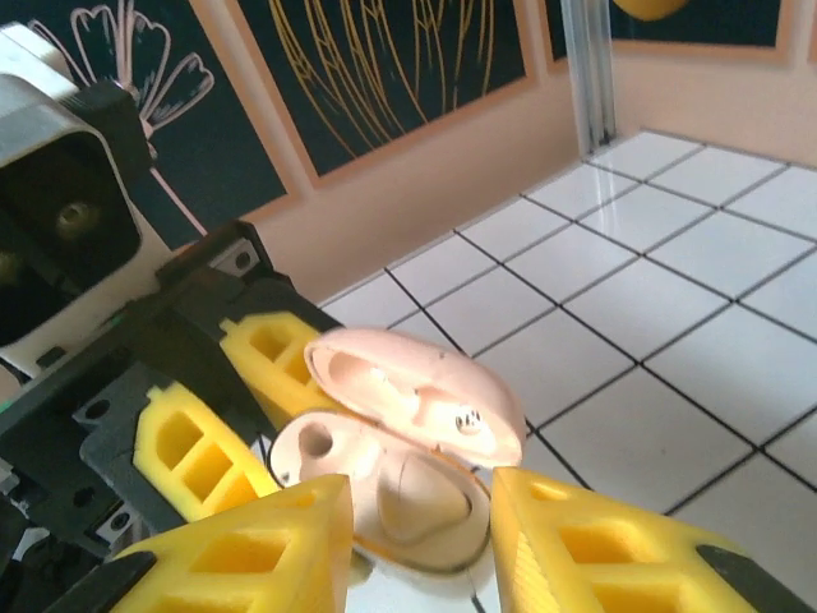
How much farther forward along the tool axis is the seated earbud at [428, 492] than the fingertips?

8 mm

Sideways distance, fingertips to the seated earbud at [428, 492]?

2 mm to the right

